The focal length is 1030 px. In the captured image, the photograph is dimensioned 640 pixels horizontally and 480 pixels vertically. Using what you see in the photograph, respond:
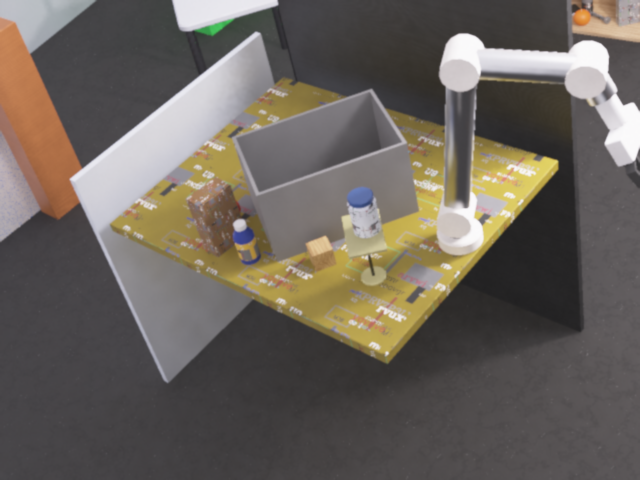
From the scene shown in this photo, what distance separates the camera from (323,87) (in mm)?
3178

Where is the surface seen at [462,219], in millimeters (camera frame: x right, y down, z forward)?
(329, -47, 2375)

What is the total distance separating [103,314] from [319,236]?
1336 mm

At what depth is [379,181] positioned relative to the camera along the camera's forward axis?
2494 millimetres

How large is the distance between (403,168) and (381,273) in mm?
263

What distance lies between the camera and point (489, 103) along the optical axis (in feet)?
9.015

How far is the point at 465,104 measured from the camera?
216.6cm

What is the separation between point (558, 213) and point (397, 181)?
58.5 cm

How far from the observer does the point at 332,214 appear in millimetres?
2515

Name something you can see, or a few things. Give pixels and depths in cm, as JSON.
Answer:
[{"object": "box", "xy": [214, 215], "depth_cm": 254.6}, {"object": "bottle", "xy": [246, 243], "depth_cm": 252.4}]

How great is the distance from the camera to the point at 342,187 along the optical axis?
8.111 feet

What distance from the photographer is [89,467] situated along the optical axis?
3124mm

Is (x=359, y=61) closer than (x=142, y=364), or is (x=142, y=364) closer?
(x=359, y=61)

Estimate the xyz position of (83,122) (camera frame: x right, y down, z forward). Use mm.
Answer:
(-1047, -520, 4551)

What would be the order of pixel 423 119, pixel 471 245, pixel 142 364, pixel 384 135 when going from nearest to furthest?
1. pixel 471 245
2. pixel 384 135
3. pixel 423 119
4. pixel 142 364

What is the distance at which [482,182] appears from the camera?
2.625m

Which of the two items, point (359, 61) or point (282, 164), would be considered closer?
point (282, 164)

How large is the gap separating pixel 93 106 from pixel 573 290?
8.215ft
